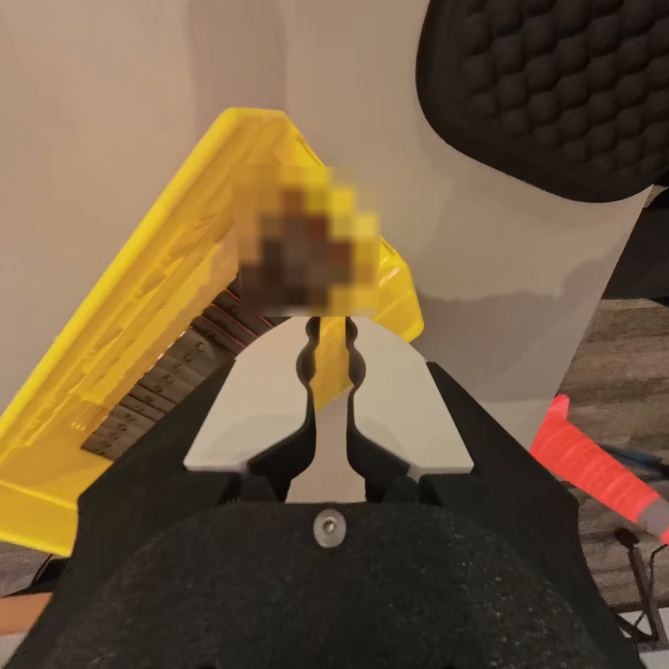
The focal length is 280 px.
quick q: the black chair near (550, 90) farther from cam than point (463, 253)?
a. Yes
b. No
b
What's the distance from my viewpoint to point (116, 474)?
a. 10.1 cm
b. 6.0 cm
b
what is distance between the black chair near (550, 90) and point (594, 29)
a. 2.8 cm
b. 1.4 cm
a
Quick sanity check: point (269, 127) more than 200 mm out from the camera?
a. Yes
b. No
b
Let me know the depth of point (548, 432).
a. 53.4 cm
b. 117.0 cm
b
